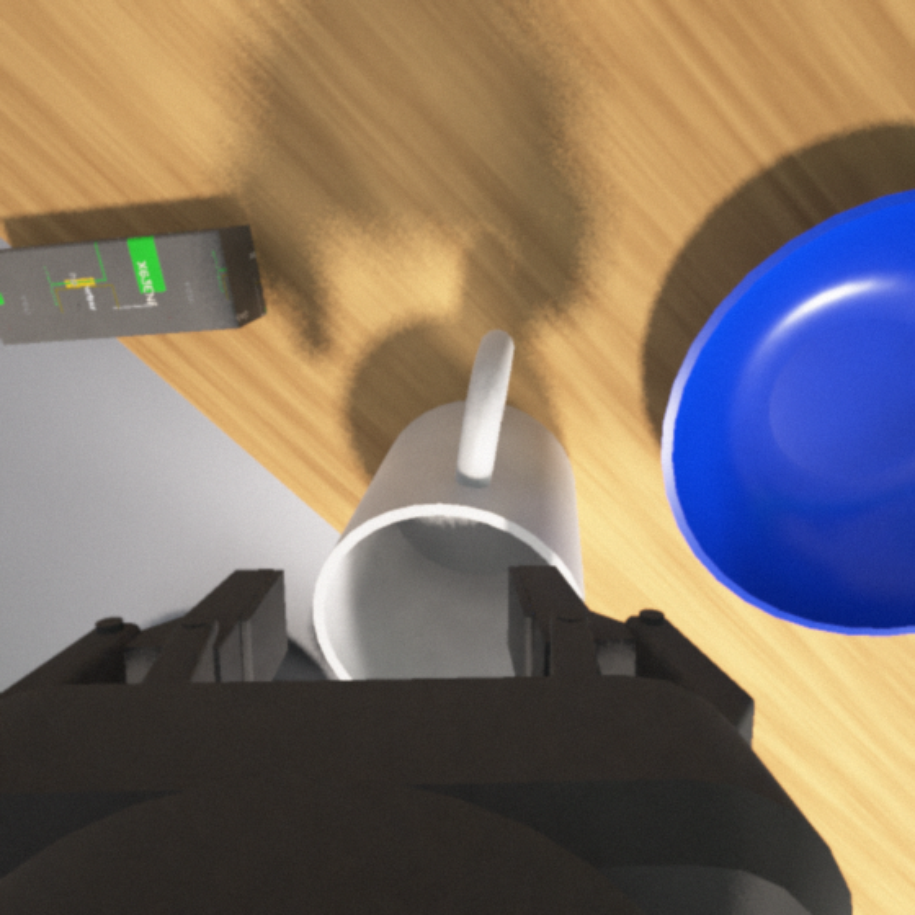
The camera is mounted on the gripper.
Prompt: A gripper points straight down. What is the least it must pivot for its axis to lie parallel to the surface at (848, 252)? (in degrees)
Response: 43

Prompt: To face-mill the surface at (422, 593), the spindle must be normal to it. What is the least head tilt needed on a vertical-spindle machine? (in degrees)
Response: 90

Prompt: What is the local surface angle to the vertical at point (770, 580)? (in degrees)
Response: 28

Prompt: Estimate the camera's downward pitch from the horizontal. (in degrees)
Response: 66

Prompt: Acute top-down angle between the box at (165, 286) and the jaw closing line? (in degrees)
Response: 6

